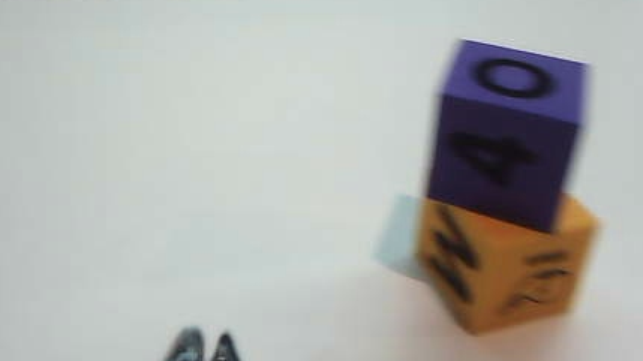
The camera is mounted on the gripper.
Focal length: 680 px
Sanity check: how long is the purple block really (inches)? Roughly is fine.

3 inches

